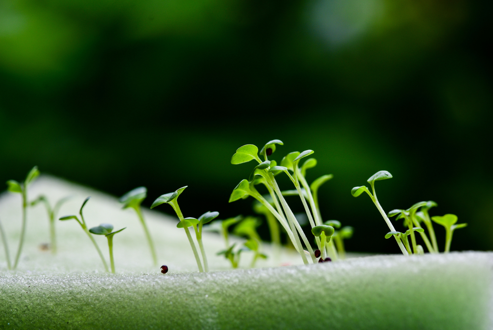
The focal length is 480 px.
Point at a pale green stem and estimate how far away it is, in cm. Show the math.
Pixel: (294, 221)
Edges: (272, 180), (315, 262)
Span in pixels = √((315 - 272)² + (262 - 180)²) = 93 px
Actual span ≈ 2.4 cm
Distance = focal length × actual span / span in pixels = 480 × 2.4 / 93 = 12.4 cm
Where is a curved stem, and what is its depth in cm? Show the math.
Pixel: (147, 234)
Edges: (137, 206), (157, 264)
Span in pixels = √((157 - 137)² + (264 - 206)²) = 61 px
Actual span ≈ 2.0 cm
Distance = focal length × actual span / span in pixels = 480 × 2.0 / 61 = 15.7 cm
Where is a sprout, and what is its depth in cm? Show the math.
Pixel: (24, 204)
Edges: (15, 268), (33, 167)
Span in pixels = √((33 - 15)² + (268 - 167)²) = 103 px
Actual span ≈ 3.1 cm
Distance = focal length × actual span / span in pixels = 480 × 3.1 / 103 = 14.4 cm
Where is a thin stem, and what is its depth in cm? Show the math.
Pixel: (23, 225)
Edges: (14, 268), (25, 185)
Span in pixels = √((25 - 14)² + (268 - 185)²) = 84 px
Actual span ≈ 2.6 cm
Distance = focal length × actual span / span in pixels = 480 × 2.6 / 84 = 14.9 cm
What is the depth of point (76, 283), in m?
0.108
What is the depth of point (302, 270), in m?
0.098
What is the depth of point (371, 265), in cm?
9.8
